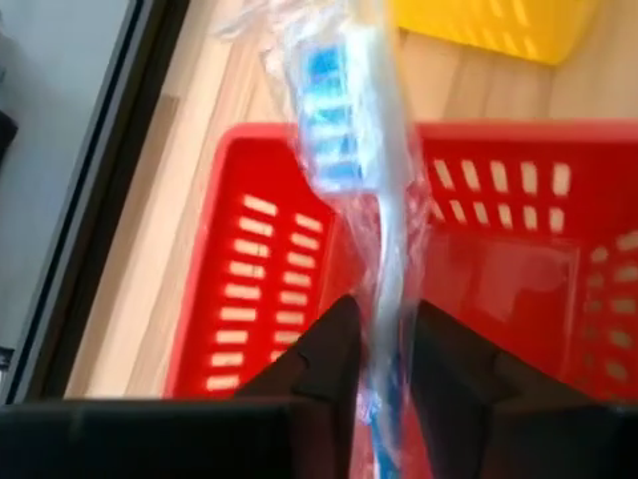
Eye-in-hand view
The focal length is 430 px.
Q: Is the wrapped blue-bristled toothbrush near (354,147) at less than 4.5cm from the camera?
A: no
Q: Is the red bin near (247,253) at less than 7cm from the camera?
A: no
Q: Is point (338,101) at less than 20cm from the camera?
A: yes
Q: Is point (432,56) at less than 7.6cm from the camera?
A: no
